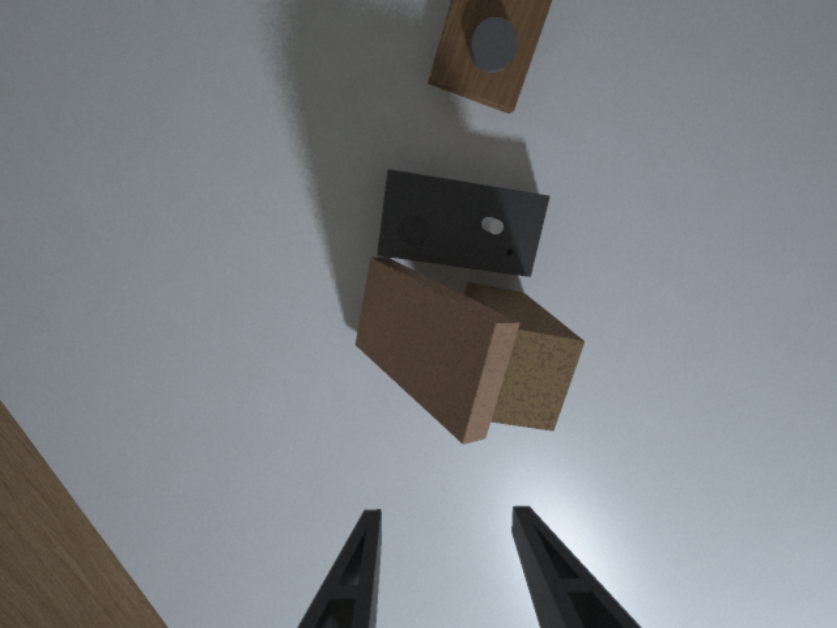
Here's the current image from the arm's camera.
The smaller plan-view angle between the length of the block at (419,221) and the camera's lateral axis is 9°.
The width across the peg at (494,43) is 0.033 m.
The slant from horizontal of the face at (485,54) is 0°.
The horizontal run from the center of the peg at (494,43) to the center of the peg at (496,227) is 0.124 m.
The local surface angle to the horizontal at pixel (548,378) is 0°.
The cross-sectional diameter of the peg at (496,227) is 0.011 m.
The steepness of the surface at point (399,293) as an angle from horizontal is 60°.
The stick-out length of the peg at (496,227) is 0.025 m.
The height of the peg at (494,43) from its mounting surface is 0.009 m.
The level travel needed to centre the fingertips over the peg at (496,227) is 0.085 m.
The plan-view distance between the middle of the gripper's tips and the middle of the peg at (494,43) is 0.189 m.
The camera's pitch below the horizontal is 72°.
